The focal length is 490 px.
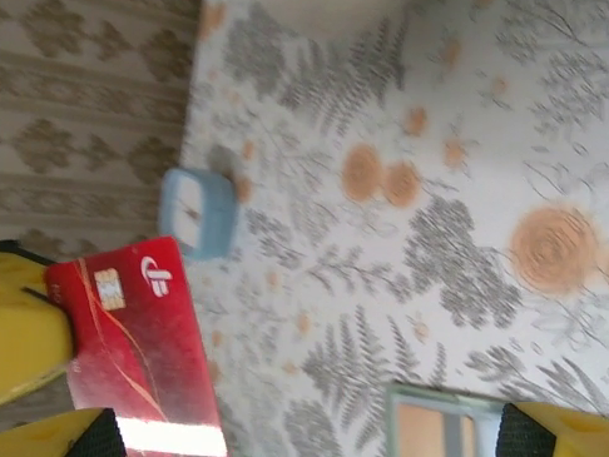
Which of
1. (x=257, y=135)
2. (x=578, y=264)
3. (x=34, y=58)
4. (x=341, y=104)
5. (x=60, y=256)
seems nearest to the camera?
(x=578, y=264)

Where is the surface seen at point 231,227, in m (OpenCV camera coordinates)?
(-0.074, -0.001, 0.499)

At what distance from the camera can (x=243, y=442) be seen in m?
0.47

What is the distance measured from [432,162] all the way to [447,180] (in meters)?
0.02

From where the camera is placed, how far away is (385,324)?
0.32 metres

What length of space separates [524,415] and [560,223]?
165 millimetres

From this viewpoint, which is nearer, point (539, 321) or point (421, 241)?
point (539, 321)

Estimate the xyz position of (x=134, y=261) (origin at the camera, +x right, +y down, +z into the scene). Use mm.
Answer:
(-44, 8, 127)

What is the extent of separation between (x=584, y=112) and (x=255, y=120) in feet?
1.04

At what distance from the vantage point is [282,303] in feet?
1.37

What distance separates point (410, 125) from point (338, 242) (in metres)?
0.10

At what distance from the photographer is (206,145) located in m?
0.58

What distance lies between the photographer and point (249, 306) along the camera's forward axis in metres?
0.47

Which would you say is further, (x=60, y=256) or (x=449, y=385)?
(x=60, y=256)

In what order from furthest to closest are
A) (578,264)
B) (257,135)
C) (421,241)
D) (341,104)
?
(257,135)
(341,104)
(421,241)
(578,264)

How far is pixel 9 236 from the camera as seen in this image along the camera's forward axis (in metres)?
0.61

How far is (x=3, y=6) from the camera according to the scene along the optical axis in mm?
554

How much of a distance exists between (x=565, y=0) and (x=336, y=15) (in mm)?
114

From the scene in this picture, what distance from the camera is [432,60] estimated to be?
0.961 ft

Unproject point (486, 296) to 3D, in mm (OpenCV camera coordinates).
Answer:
(95, 35, 254)

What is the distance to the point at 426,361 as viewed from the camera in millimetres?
285

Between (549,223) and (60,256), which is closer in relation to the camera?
(549,223)

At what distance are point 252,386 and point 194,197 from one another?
194 mm
